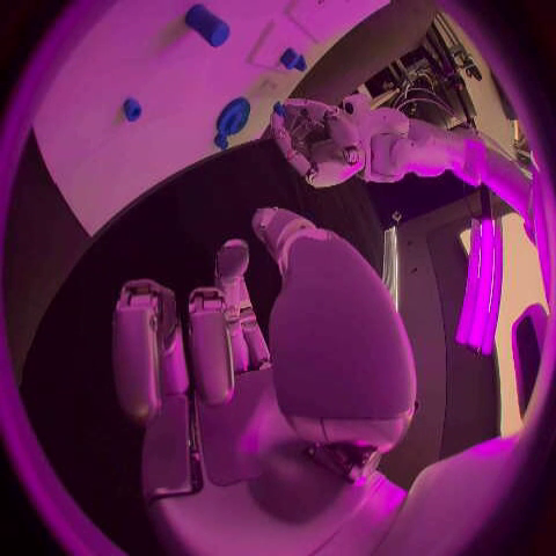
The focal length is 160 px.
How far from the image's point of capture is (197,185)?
23.7 centimetres

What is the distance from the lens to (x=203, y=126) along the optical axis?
0.167 metres

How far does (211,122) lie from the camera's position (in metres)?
0.171

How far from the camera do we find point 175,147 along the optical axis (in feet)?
0.516

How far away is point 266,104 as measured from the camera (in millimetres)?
224

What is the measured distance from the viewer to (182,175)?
0.704 ft

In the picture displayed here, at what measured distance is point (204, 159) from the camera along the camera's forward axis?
0.239 meters
